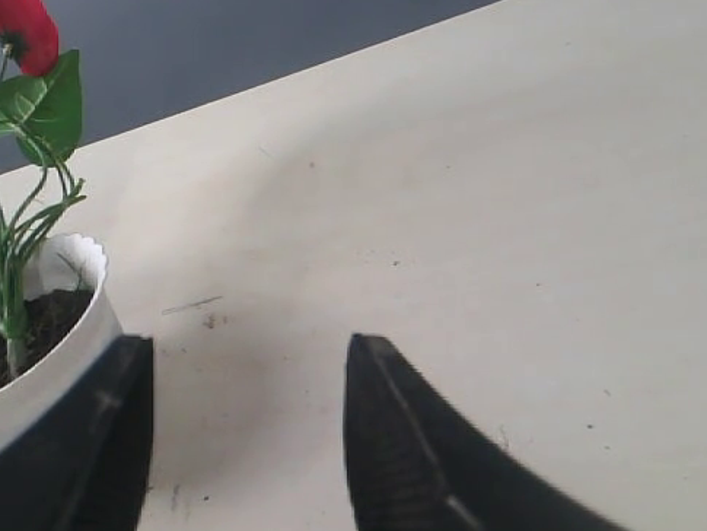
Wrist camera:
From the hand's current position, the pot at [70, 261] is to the left.
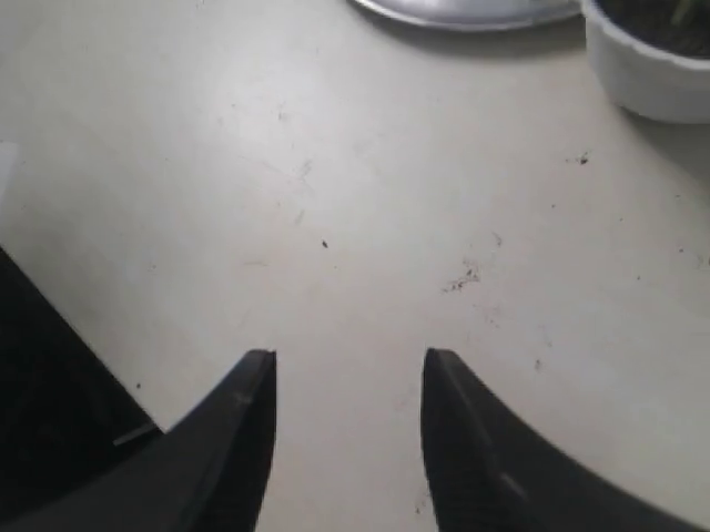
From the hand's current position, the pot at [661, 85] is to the right.
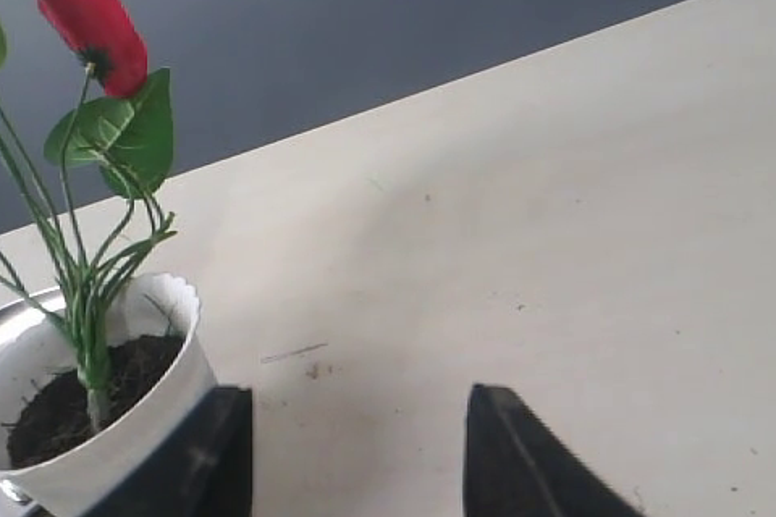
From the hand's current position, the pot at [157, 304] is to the left.
